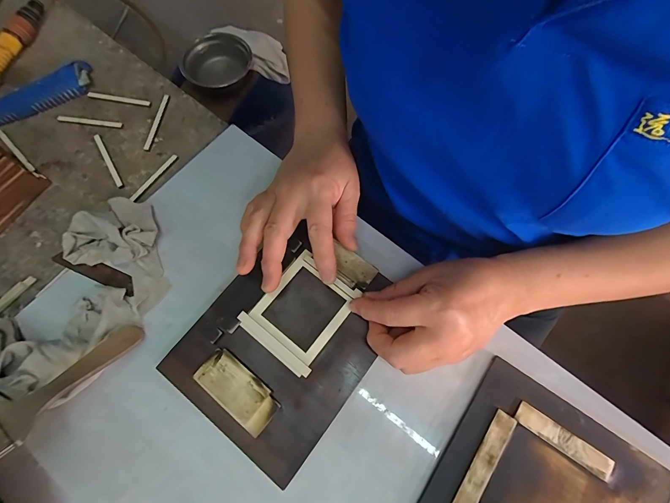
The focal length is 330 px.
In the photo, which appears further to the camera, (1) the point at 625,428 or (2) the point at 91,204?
(2) the point at 91,204

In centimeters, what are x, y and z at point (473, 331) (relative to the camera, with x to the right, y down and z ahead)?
(10.5, 6.1, 24.8)

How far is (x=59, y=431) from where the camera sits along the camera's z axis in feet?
0.877

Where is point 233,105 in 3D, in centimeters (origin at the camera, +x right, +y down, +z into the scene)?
(-25.7, -36.9, 82.9)

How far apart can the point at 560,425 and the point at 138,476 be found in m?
0.349

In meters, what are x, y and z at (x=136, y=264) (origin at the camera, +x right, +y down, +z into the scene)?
(-0.193, 0.013, 0.319)

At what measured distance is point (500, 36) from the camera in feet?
0.564

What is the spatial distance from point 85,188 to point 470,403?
0.448 m

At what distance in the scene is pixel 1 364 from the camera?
0.263 m

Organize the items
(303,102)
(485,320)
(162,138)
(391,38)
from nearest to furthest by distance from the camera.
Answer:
1. (391,38)
2. (485,320)
3. (303,102)
4. (162,138)

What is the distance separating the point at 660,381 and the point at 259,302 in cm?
118.2

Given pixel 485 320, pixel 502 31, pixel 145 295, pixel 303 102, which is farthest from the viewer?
pixel 303 102

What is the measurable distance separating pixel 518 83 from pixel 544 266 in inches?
5.99

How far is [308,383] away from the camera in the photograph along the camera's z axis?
278mm

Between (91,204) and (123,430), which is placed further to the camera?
(91,204)

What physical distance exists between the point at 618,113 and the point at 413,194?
144 mm

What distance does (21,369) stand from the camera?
0.268 m

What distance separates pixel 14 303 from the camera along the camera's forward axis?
32.4cm

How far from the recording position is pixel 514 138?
0.202 meters

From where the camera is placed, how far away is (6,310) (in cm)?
32.1

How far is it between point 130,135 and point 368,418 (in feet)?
1.326

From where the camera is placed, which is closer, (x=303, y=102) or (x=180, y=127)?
(x=303, y=102)

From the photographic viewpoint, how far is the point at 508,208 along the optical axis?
0.802 feet
